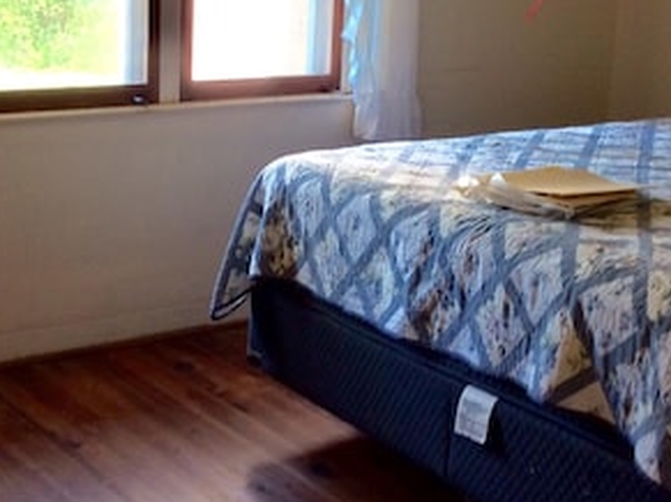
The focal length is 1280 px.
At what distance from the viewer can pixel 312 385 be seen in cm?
309

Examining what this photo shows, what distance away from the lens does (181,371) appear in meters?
3.64

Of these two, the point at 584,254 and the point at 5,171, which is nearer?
the point at 584,254

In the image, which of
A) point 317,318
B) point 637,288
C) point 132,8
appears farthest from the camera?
point 132,8

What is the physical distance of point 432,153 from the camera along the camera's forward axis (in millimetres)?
3283

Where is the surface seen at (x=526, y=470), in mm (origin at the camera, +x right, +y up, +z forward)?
(373, -428, 2521)

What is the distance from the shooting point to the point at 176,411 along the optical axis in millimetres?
3377

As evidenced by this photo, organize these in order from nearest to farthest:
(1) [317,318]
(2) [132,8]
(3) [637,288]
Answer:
1. (3) [637,288]
2. (1) [317,318]
3. (2) [132,8]

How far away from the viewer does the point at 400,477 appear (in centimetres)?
306

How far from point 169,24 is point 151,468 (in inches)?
52.9

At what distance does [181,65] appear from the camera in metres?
3.76

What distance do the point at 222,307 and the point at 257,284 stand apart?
13 cm

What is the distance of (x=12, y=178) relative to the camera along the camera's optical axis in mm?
3506

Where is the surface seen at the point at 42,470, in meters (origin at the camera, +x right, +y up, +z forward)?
(-0.68, -0.51, 3.01)

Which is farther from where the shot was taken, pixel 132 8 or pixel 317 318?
pixel 132 8

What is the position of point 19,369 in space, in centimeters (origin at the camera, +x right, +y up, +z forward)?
(-88, -33, 361)

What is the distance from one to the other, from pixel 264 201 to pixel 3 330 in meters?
0.94

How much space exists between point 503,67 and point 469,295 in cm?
208

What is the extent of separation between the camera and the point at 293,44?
4056mm

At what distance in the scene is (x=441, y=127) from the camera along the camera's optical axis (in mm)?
4396

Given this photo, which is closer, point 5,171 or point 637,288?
point 637,288

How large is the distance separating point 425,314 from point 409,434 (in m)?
0.30

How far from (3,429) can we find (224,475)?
61cm
